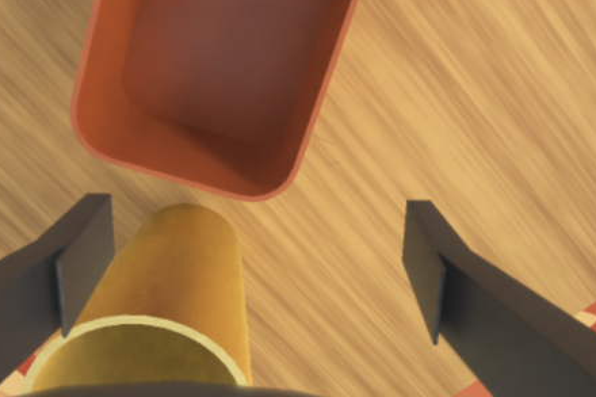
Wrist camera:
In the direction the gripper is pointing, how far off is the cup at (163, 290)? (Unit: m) 0.055
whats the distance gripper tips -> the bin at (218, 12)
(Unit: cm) 14.6
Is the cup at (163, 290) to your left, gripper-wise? yes
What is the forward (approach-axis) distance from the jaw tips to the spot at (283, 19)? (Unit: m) 0.140
